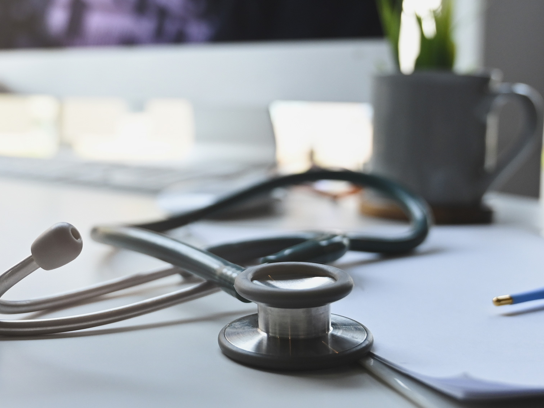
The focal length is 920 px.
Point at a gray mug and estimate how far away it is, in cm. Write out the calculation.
Pixel: (447, 139)
Edge pixels: (371, 160), (542, 116)
Apparent size = √((542 - 371)² + (160 - 116)²) = 177 px
True size ≈ 12.2 cm
Distance from the camera = focal length × true size / apparent size = 920 × 12.2 / 177 = 63.4 cm
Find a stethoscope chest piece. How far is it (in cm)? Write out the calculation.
Pixel: (294, 319)
Edge pixels: (223, 327), (370, 332)
Apparent size = √((370 - 223)² + (332 - 327)²) = 147 px
True size ≈ 5.3 cm
Distance from the camera = focal length × true size / apparent size = 920 × 5.3 / 147 = 33.2 cm
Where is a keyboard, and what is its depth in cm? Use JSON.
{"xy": [83, 169], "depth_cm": 91.0}
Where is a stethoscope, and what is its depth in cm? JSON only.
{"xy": [219, 268], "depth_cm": 37.2}
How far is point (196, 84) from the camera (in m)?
0.984
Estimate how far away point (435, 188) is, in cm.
63.9
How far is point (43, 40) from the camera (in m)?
1.202
